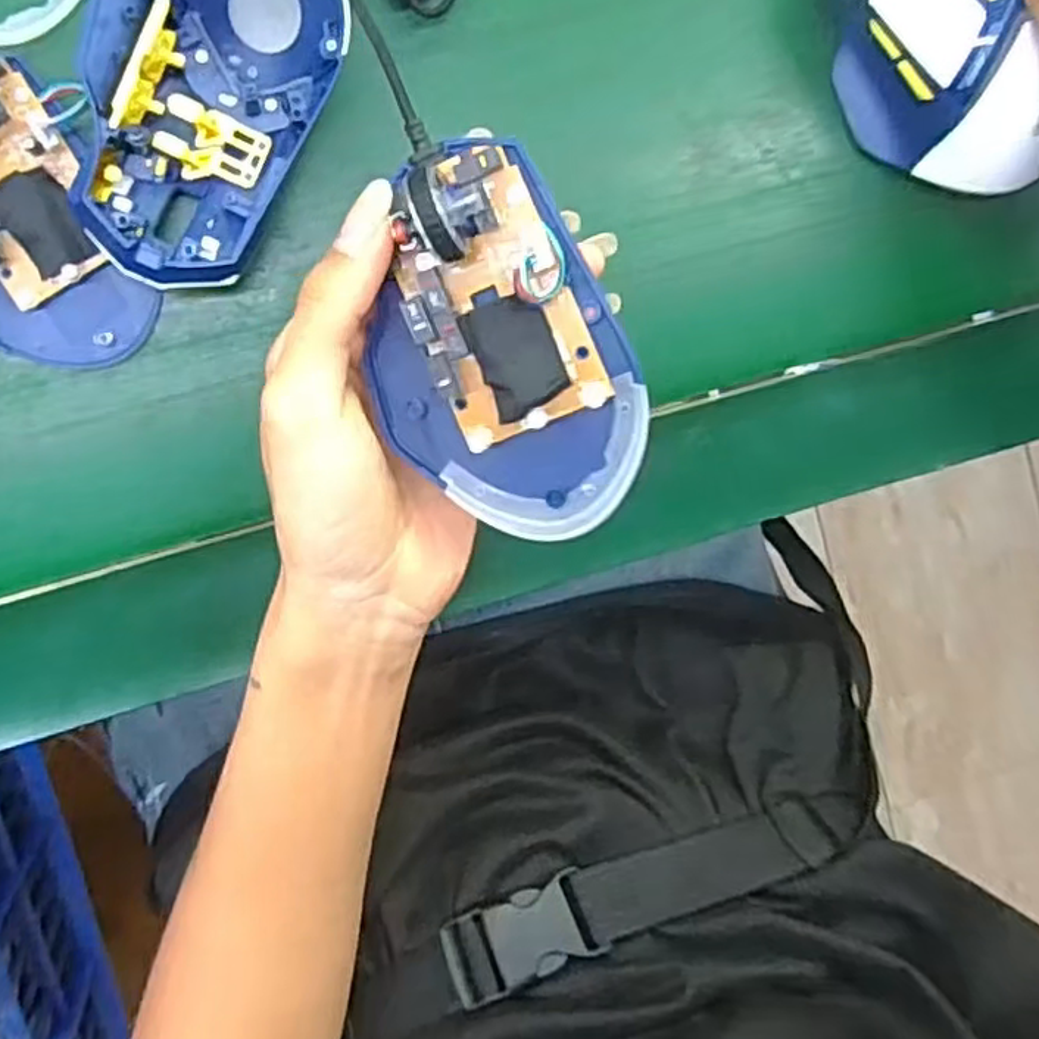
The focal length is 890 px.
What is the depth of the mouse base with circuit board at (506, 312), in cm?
25.2
